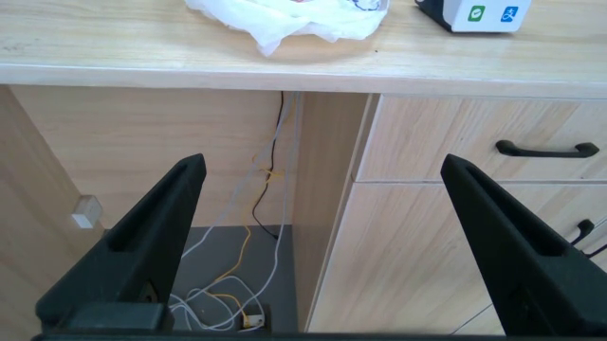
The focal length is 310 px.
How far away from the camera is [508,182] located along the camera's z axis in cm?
42.5

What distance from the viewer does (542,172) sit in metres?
0.416

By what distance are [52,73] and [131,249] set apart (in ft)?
0.861

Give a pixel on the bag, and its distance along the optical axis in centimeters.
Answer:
(284, 19), 28.3 centimeters

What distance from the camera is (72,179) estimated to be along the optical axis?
3.456 ft

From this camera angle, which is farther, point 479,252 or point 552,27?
point 552,27

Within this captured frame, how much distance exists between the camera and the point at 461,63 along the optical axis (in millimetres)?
321

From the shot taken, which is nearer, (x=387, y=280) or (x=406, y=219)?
(x=406, y=219)

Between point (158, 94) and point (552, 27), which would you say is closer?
point (552, 27)

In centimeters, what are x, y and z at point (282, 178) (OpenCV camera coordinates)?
(-7.8, 0.4, 112.2)

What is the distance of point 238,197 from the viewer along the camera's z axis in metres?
1.190

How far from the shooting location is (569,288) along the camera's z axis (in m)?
0.071

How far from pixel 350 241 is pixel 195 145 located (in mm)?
669

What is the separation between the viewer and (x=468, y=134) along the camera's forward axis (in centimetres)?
35.0

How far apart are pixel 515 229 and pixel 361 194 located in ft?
1.055

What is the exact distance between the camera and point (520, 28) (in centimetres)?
40.5

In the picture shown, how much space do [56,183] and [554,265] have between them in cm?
122.6

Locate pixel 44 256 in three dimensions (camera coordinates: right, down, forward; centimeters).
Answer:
(-77.6, 23.4, 93.1)
